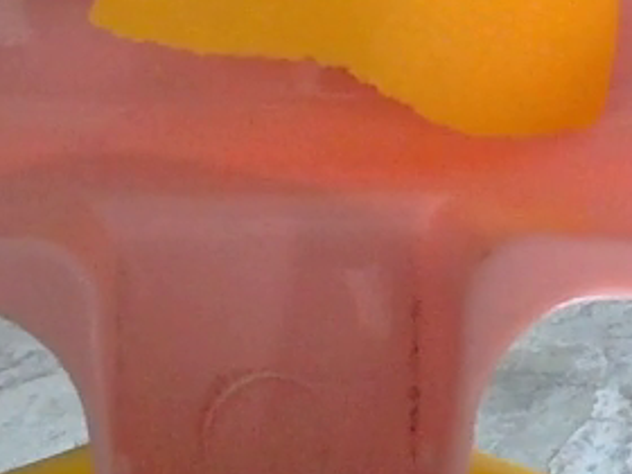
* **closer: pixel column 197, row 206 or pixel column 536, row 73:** Pixel column 197, row 206.
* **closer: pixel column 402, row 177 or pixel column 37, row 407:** Pixel column 402, row 177.
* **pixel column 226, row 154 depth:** 7.7 centimetres.
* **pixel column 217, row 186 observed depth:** 6.9 centimetres.
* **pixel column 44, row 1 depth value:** 8.3 centimetres.
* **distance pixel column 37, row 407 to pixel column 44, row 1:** 9.3 centimetres.
